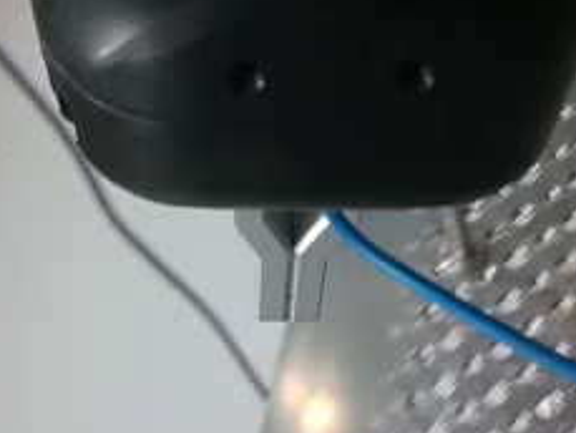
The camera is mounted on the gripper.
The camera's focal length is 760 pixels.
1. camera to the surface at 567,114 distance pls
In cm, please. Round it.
35
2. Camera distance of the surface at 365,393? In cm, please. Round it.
32
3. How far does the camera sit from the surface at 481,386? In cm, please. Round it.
31
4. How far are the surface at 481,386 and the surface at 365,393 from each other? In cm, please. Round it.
5
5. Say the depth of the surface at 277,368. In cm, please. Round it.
34
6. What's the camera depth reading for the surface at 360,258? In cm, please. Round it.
35
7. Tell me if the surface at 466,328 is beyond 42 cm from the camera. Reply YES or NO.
NO
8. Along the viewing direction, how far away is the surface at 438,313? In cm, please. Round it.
33
